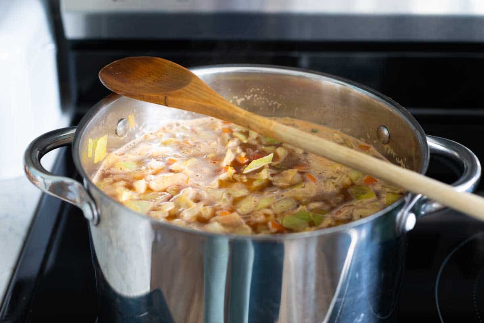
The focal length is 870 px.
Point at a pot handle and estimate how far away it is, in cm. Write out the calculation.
Pixel: (55, 181)
Edge pixels: (35, 138), (92, 223)
Size in pixels = √((92 - 35)² + (223 - 138)²) = 102 px
Actual size ≈ 7.0 cm
Depth = focal length × actual size / size in pixels = 870 × 7.0 / 102 = 59.7 cm
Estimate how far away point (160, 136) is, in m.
0.775
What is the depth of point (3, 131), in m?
0.808
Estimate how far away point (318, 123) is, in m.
0.782
